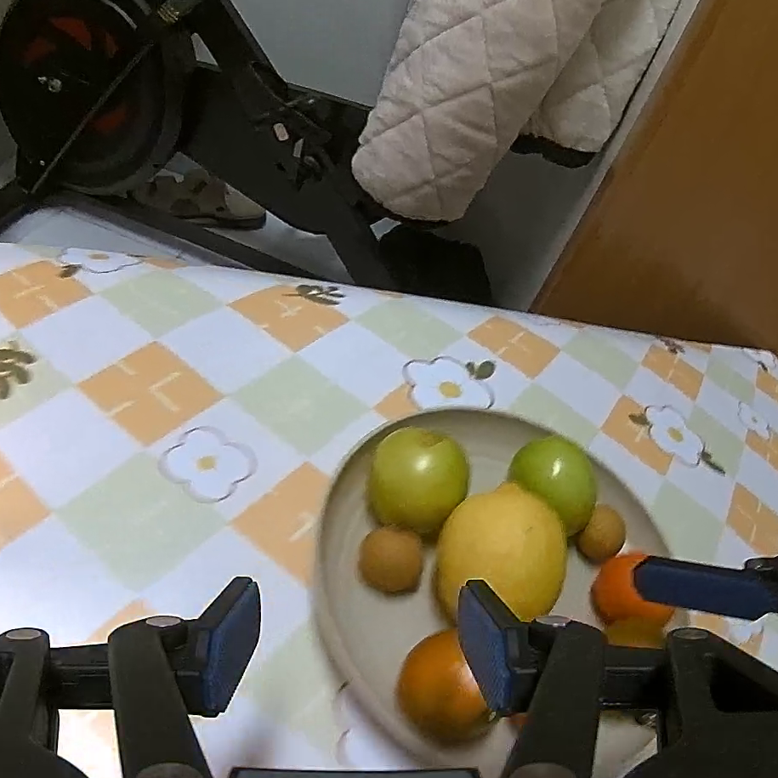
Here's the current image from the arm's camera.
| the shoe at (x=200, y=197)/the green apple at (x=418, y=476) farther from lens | the shoe |
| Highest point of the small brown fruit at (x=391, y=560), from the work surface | 1 in |
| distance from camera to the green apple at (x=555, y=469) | 12 in |
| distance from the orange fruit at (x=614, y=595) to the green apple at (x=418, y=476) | 5 in |
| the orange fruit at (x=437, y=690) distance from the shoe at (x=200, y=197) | 49 in |
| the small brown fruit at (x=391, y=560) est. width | 1 in |
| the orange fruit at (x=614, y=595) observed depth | 11 in |
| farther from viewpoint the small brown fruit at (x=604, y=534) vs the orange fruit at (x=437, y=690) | the small brown fruit |
